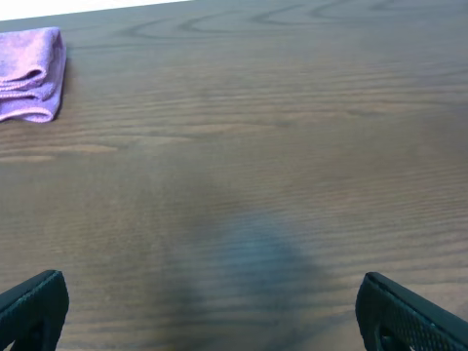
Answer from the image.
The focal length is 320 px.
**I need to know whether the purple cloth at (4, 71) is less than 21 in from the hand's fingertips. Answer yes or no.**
yes

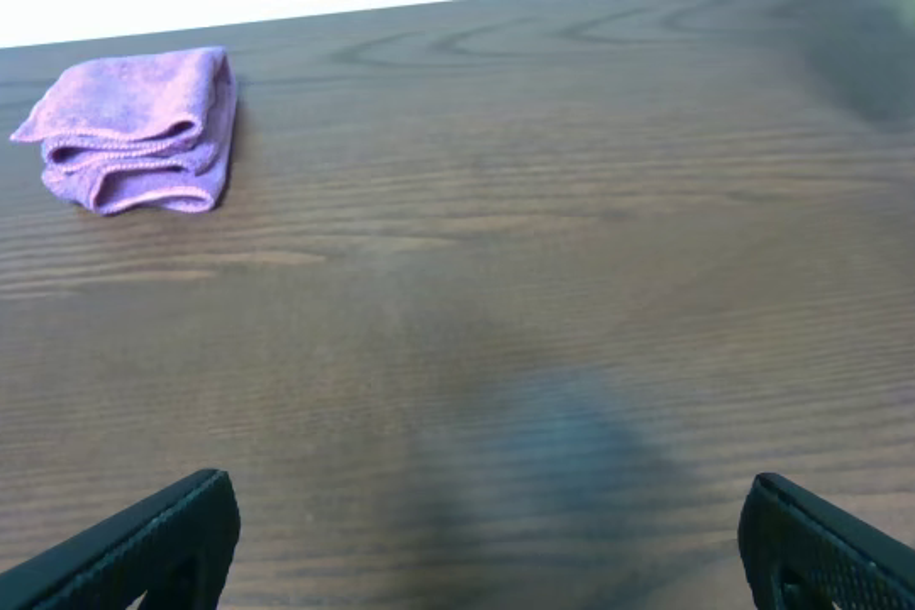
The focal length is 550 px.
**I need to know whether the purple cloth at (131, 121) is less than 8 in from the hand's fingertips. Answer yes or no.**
no

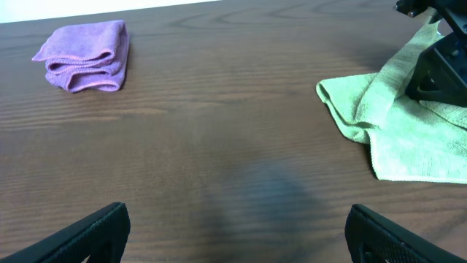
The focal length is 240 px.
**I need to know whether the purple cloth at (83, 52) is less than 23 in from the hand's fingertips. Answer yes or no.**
yes

